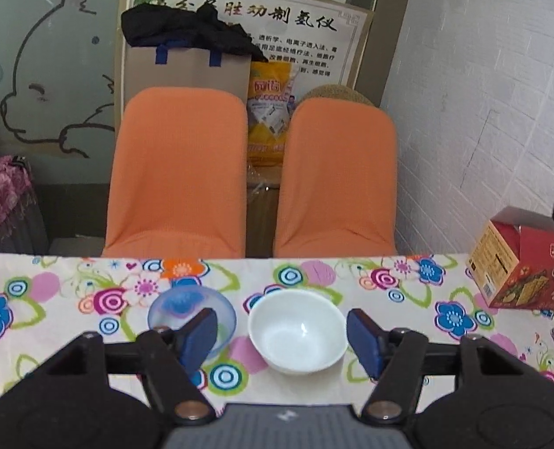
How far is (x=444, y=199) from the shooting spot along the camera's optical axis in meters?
0.925

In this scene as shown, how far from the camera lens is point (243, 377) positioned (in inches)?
13.29

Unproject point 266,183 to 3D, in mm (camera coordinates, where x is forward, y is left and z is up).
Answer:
(1140, 39, 142)

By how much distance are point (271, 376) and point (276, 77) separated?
3.499ft

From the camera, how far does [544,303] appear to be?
18.37 inches

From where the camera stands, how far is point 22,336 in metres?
0.305

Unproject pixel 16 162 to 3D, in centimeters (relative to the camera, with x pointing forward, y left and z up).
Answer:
(108.0, 114.7, 28.5)

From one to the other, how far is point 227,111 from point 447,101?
0.683 m

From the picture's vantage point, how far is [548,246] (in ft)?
1.383

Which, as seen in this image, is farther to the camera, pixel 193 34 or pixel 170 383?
pixel 193 34

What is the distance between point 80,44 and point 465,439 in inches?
57.32

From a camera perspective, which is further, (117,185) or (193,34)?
(193,34)

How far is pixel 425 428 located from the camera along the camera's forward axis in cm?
4.8

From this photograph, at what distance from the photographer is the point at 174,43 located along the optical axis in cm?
87.7

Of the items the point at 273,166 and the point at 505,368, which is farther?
the point at 273,166

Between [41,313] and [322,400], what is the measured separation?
37.5cm

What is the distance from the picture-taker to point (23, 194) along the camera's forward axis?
3.543 feet
